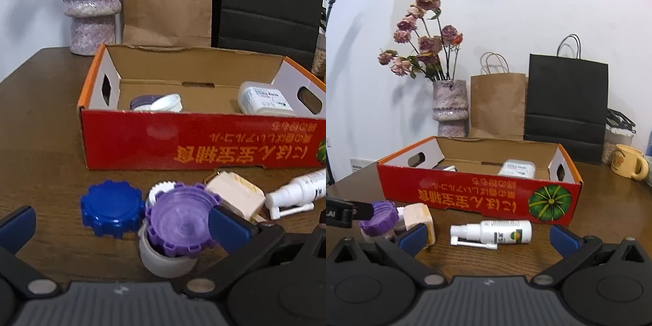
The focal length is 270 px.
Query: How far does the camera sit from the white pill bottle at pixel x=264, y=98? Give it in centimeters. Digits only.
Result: 34.7
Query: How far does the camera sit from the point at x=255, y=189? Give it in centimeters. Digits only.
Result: 21.4
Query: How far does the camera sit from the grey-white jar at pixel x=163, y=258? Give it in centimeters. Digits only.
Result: 17.5
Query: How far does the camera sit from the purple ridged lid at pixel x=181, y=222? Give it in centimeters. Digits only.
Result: 18.0
